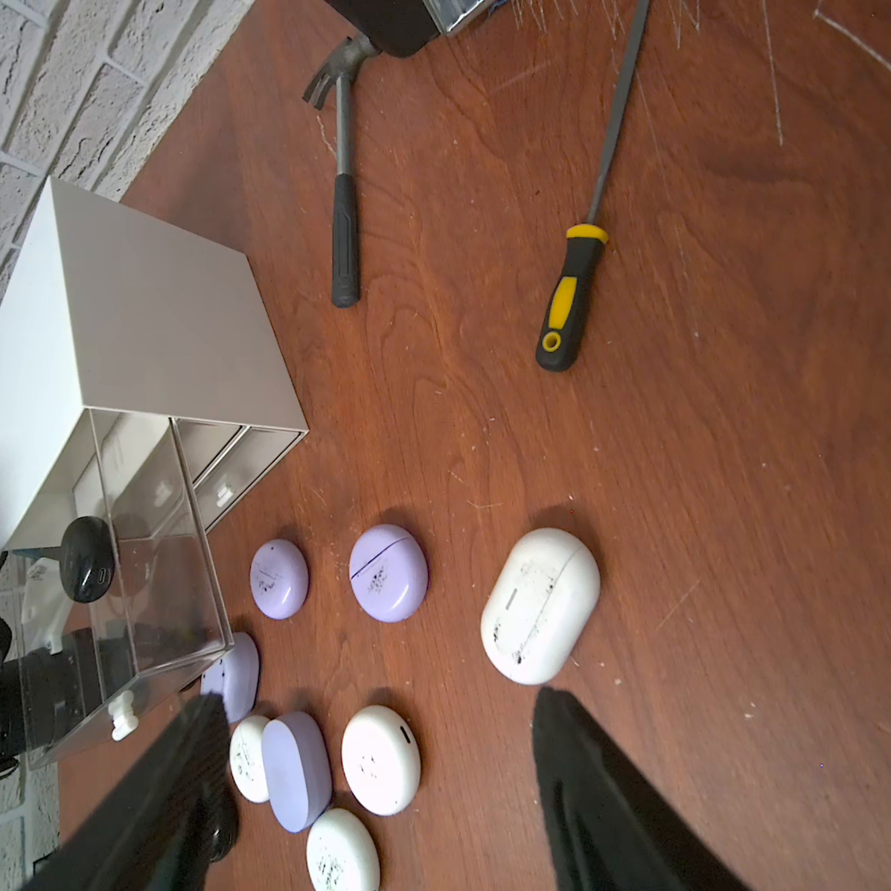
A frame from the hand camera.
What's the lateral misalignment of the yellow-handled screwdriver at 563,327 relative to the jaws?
Right: 78 mm
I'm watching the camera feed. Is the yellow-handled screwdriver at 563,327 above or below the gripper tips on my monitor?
Above
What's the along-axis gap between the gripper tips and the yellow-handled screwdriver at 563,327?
158 mm
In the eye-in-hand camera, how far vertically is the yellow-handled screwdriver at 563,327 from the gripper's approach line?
Up: 30 mm
